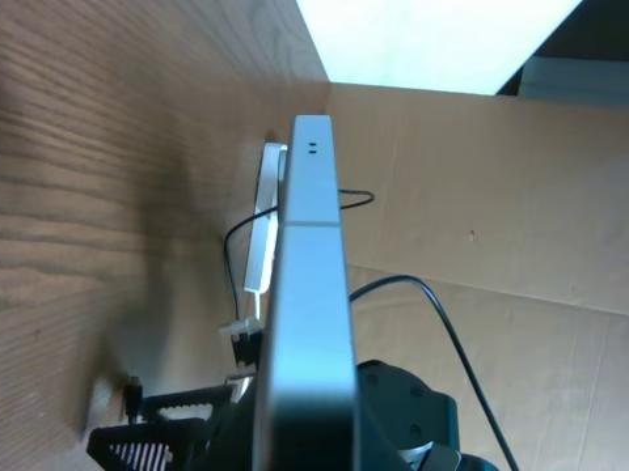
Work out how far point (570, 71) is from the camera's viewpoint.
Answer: 276.3 cm
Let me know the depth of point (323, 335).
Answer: 6.8 cm
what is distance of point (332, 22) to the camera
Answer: 66.0 cm
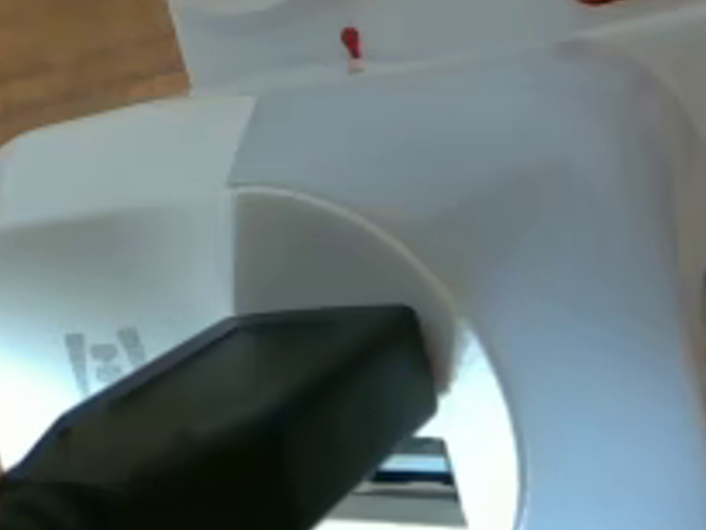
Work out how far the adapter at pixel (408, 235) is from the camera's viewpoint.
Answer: 8.0 cm
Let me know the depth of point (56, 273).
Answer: 9.5 cm
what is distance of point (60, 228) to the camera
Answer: 9.5 cm
